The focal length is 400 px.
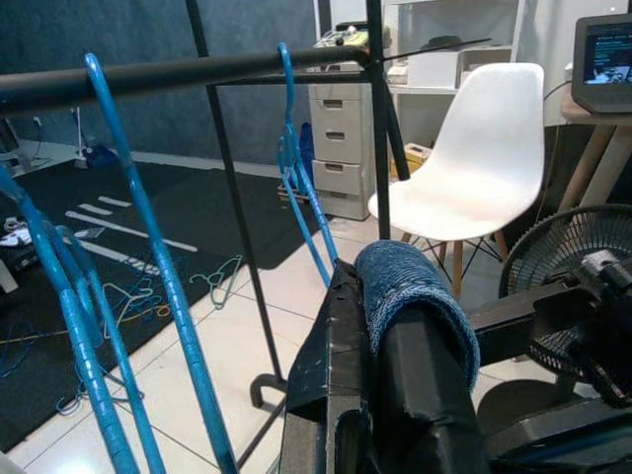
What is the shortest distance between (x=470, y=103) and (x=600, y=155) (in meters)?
0.396

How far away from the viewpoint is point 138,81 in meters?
0.233

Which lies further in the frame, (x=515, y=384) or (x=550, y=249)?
(x=515, y=384)

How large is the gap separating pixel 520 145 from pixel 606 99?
0.765ft

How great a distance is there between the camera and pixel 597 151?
44.93 inches

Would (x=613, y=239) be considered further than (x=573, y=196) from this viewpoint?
No

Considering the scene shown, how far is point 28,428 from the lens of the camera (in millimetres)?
981

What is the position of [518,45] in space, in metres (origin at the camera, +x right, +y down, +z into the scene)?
(0.761, -0.715, 1.508)

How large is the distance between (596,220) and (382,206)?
0.369 meters

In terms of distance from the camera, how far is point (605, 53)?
0.965 meters

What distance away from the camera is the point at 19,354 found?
117.7cm

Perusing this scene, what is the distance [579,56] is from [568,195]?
0.441m

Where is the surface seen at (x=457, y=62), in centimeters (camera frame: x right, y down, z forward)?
(54.2, -66.7, 154.8)

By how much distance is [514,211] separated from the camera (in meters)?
0.984

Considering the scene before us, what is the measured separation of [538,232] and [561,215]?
5.3cm

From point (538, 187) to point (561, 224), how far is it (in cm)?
40.4

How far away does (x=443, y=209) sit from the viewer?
3.616ft

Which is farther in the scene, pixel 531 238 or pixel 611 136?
pixel 611 136

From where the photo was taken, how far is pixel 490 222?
3.237 feet

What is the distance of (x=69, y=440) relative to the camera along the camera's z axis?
37.53 inches

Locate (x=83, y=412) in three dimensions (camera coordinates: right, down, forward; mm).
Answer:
(-595, 451, 1013)
